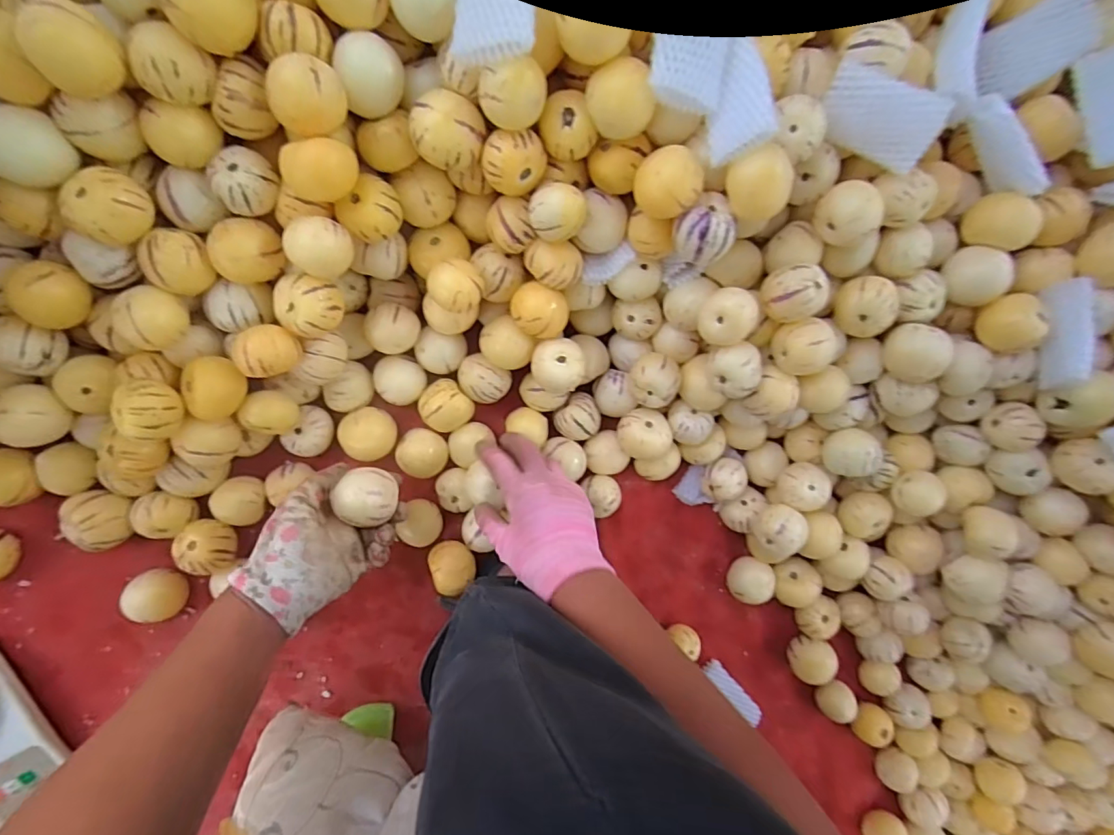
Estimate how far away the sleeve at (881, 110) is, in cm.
38.0
